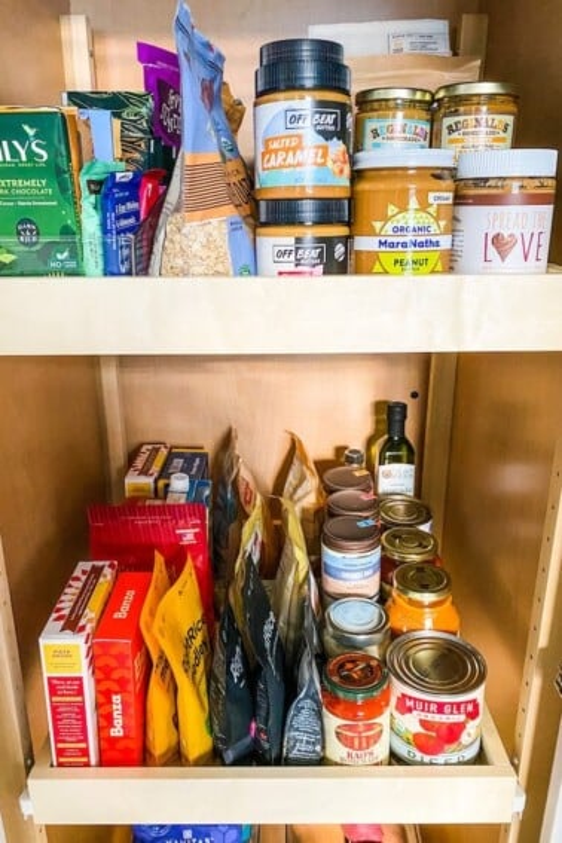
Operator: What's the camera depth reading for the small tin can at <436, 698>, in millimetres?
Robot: 940mm.
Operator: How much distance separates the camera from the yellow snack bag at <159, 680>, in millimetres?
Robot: 968mm.
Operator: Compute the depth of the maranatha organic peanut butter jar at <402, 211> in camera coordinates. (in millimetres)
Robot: 864mm.
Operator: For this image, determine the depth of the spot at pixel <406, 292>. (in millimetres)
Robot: 842mm.
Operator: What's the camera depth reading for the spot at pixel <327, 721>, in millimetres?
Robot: 963mm.
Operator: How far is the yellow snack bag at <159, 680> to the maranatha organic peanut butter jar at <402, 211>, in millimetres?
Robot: 502mm.
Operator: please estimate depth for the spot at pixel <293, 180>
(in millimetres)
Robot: 863mm.
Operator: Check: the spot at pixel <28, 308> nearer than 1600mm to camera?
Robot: Yes.
